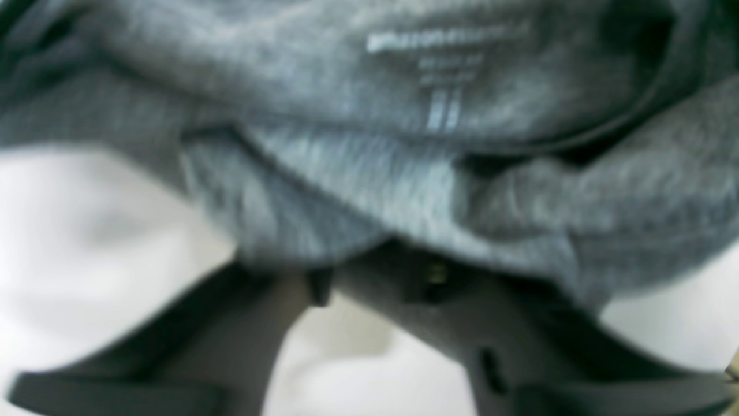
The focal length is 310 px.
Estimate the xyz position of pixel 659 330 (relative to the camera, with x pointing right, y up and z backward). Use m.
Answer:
(0.125, -0.053, -0.136)

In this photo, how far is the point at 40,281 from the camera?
10.5cm

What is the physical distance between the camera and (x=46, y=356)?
112mm

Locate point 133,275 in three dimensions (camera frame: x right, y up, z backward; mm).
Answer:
(-84, -22, -108)

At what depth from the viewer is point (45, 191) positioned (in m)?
0.100

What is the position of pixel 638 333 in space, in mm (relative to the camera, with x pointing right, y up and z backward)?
(115, -53, -136)

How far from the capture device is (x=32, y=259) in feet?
0.339

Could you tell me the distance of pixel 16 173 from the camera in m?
0.098

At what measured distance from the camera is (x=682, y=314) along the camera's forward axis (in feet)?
0.445

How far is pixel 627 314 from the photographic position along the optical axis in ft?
0.437

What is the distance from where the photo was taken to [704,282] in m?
0.133

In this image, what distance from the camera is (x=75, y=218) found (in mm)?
103
